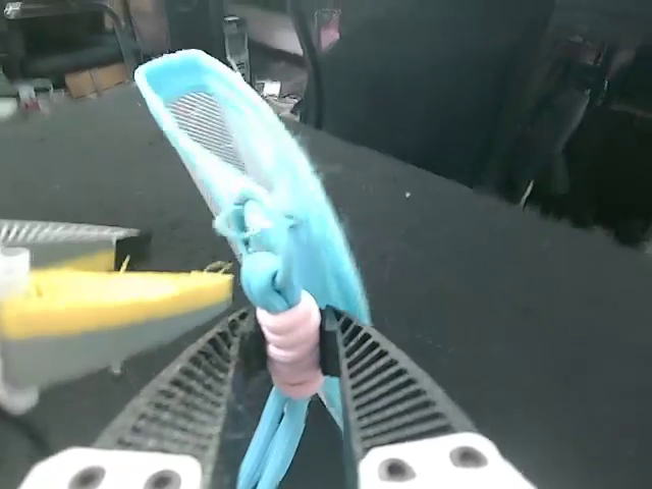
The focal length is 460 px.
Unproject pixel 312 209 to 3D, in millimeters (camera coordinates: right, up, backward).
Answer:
(-2, 10, -146)

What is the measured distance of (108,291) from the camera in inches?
4.78

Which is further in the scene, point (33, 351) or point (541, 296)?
point (541, 296)

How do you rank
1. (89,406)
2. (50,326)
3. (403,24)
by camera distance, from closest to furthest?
(50,326), (89,406), (403,24)

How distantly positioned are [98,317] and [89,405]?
0.21 m

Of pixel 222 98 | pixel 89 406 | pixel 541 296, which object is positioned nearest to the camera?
pixel 222 98

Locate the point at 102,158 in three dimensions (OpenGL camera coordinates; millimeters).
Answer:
(-240, 90, -512)

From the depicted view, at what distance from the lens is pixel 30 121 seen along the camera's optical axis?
572 millimetres

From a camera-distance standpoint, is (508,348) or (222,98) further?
(508,348)

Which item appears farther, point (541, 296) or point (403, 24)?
point (403, 24)

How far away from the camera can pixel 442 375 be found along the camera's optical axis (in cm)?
31.6

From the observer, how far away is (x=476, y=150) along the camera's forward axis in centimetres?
69.7

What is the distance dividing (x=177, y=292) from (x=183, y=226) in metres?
0.31

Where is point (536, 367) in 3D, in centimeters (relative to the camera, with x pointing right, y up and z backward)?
(15.1, -8.9, -32.3)

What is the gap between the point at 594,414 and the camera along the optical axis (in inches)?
11.72

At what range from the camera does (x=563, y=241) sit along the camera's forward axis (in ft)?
1.40

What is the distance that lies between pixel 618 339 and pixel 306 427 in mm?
241

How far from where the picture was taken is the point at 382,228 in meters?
0.43

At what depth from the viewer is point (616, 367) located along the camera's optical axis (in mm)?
325

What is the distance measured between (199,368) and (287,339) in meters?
0.03

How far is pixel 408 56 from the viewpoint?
0.66 m

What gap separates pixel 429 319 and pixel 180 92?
0.26 metres
